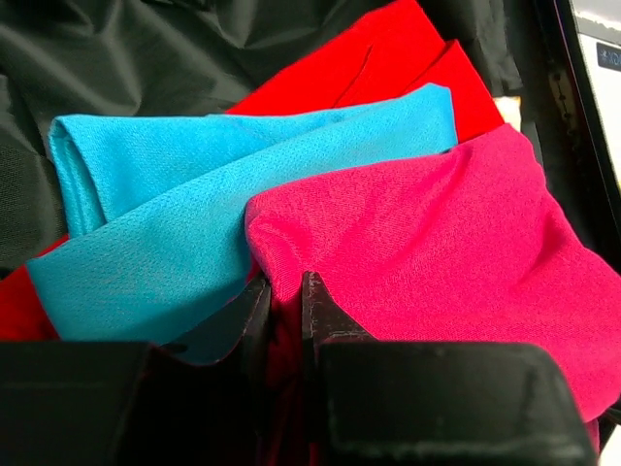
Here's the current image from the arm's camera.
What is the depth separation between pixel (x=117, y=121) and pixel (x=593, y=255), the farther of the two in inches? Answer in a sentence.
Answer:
Pixel (x=593, y=255) is farther by 2.6 inches.
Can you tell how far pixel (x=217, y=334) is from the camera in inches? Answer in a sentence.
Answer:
The depth is 3.3 inches.
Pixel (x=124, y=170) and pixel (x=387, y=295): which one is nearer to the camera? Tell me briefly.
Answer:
Should be pixel (x=124, y=170).
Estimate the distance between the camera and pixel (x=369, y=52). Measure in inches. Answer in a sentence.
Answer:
I'd estimate 7.9 inches.
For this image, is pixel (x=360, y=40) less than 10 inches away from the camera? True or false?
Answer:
true
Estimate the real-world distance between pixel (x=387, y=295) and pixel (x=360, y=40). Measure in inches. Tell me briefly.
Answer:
Roughly 5.4 inches in a straight line.
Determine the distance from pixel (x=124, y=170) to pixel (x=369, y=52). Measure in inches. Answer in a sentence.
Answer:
My estimate is 5.6 inches.
